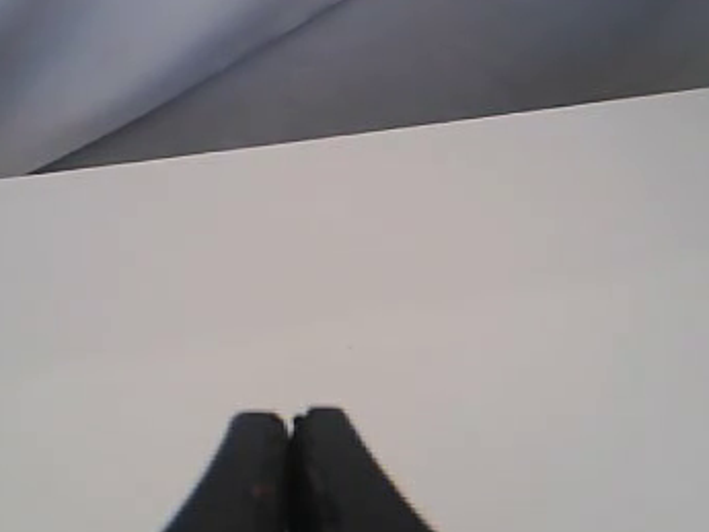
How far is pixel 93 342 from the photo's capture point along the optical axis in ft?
1.631

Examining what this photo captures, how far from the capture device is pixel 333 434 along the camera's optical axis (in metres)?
0.110

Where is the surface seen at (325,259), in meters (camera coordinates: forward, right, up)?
(0.559, -0.016, 0.003)

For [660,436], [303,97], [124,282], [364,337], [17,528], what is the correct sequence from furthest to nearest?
1. [303,97]
2. [124,282]
3. [364,337]
4. [660,436]
5. [17,528]

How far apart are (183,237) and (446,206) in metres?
0.158

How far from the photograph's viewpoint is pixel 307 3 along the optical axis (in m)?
0.953

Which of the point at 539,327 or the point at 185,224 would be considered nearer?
the point at 539,327

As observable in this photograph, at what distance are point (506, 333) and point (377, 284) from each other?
7.8cm

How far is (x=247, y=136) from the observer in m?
1.006

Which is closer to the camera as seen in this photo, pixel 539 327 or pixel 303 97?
pixel 539 327

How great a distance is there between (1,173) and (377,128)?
0.377 meters

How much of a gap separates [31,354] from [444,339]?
20.2 centimetres

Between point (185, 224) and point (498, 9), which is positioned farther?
point (498, 9)

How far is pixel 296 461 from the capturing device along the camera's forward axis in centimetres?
10.2

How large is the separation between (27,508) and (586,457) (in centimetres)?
22.4

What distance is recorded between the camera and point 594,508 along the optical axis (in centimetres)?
39.1

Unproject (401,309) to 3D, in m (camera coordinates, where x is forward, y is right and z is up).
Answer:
(0.514, 0.024, -0.022)

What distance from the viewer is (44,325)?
511 mm

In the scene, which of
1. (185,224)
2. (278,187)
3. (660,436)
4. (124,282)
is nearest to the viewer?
(660,436)

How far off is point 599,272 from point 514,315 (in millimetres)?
62

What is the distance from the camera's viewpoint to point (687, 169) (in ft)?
2.102

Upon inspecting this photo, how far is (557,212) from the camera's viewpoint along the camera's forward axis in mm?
596

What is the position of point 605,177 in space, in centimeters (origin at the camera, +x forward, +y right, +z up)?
(63.4, 15.3, 5.4)
